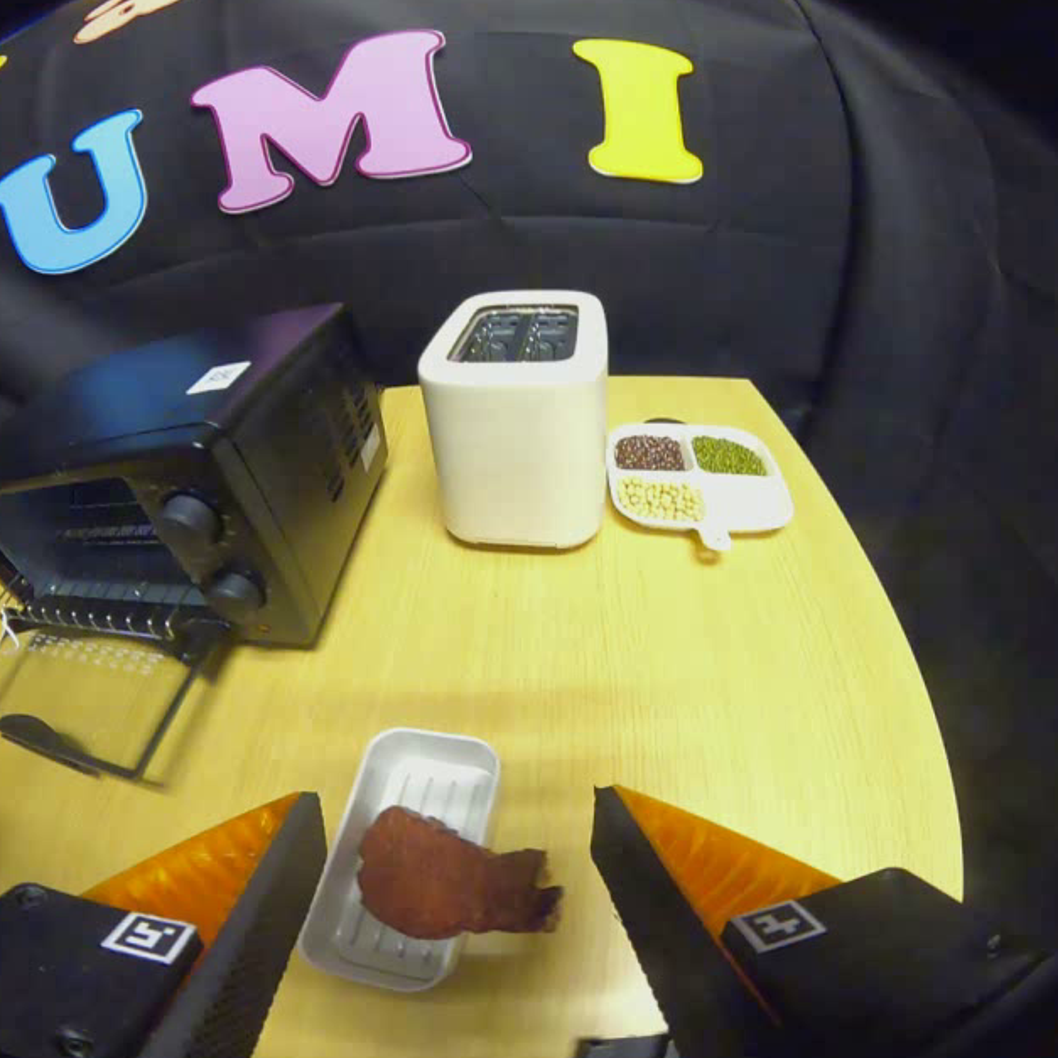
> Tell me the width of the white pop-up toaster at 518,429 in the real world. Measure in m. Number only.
0.116
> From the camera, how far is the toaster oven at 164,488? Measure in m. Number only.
0.270
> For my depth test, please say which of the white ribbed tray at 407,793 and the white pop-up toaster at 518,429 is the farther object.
white pop-up toaster
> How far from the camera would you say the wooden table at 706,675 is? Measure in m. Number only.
0.304
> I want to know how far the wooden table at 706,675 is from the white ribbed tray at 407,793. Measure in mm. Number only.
190
